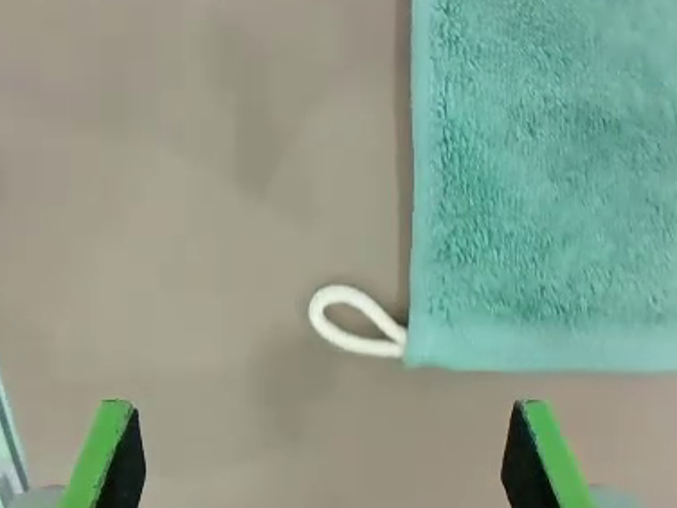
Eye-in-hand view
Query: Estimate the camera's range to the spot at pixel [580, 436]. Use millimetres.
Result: 219 millimetres
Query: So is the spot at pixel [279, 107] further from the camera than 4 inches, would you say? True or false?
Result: true
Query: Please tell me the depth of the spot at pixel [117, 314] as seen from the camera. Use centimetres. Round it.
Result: 21 centimetres
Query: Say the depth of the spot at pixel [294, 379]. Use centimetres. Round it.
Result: 21 centimetres
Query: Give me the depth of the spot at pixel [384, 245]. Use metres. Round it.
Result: 0.20 metres
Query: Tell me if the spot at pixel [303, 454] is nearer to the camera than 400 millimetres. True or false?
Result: true
